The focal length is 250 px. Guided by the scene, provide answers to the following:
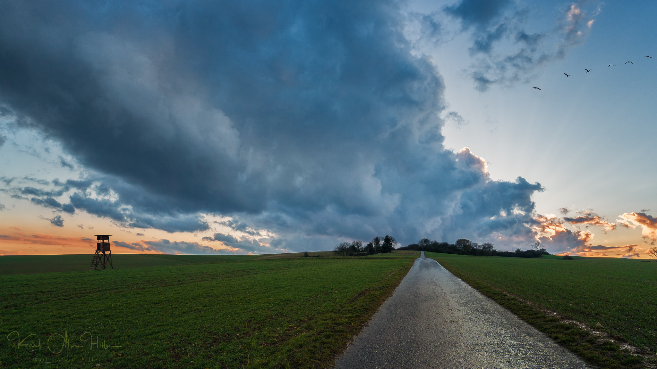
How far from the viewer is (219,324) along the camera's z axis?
14.0 metres

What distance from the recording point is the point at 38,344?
38.6ft

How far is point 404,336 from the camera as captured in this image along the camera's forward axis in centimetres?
1124

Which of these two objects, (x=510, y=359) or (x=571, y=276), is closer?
(x=510, y=359)

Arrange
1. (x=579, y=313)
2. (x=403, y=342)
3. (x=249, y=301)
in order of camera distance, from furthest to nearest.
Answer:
1. (x=249, y=301)
2. (x=579, y=313)
3. (x=403, y=342)

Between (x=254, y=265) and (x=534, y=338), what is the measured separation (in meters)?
62.5

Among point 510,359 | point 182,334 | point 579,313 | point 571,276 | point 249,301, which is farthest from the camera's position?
point 571,276

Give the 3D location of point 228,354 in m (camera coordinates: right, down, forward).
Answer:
(-3.91, 6.68, 9.99)

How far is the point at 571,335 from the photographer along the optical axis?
11.0 m

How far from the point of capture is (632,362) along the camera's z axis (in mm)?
8609

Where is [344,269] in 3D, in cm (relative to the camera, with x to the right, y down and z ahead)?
(299, 1579, 4700)

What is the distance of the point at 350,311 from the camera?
626 inches

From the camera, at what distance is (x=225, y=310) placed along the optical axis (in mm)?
17188

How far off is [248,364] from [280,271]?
136 feet

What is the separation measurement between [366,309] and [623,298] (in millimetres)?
20345

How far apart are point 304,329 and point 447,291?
16.7 m

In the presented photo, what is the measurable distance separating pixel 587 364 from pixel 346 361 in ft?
26.3

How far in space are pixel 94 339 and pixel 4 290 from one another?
2590 centimetres

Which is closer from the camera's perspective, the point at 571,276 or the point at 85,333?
the point at 85,333

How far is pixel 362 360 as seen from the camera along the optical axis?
29.3 ft

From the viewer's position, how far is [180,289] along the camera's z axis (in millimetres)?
27250

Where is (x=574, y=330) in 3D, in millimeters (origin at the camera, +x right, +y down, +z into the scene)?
(11173, 6640, 11562)

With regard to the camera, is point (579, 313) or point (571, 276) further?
point (571, 276)
